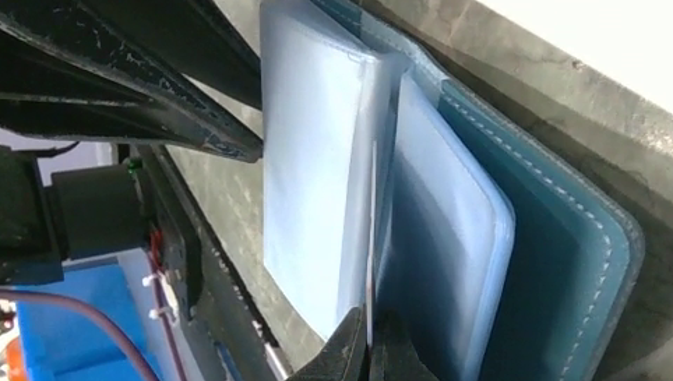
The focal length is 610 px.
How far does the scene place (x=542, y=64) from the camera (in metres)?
0.113

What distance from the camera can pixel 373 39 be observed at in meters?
0.156

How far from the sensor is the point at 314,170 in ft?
0.575

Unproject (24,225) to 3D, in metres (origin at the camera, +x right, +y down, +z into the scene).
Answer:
(-0.190, 0.023, 0.390)

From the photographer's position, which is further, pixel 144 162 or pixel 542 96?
pixel 144 162

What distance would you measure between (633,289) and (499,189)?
0.029 m

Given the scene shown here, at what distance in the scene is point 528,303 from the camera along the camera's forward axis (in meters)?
0.108

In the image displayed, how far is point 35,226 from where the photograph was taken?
0.397 meters

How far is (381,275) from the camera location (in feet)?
0.509

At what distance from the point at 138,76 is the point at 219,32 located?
3.1 centimetres

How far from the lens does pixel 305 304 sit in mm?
197

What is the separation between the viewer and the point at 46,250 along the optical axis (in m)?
0.402

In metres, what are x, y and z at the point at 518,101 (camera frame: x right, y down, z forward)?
(0.037, -0.018, 0.120)

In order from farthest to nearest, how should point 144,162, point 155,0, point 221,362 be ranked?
point 144,162, point 221,362, point 155,0

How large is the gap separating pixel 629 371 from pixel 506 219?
0.121 ft

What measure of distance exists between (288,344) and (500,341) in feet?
0.552

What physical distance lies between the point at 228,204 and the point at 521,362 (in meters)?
0.226

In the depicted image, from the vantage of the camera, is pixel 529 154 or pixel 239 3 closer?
pixel 529 154

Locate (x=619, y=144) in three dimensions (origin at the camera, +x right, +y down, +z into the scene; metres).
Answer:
(0.048, -0.008, 0.099)

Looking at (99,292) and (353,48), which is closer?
(353,48)

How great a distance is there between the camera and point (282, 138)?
0.620 ft

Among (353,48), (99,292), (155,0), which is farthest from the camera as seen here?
(99,292)

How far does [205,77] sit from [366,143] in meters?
0.080
